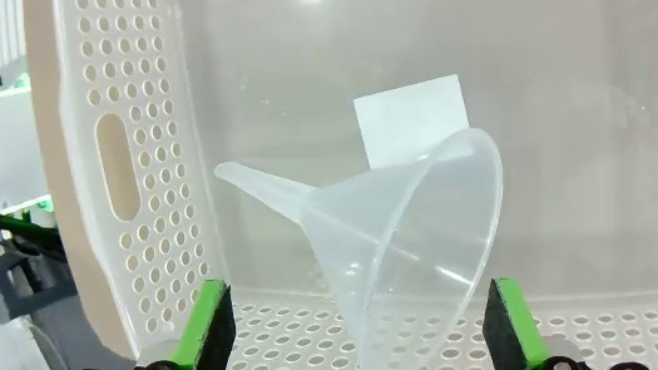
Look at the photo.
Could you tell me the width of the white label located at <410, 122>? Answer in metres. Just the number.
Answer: 0.032
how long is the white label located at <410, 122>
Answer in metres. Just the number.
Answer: 0.051
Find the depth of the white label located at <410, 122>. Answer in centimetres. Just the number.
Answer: 20.7
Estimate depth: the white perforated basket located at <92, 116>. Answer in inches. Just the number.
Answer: 7.6
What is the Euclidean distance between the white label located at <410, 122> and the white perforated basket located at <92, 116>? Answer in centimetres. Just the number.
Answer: 15.1
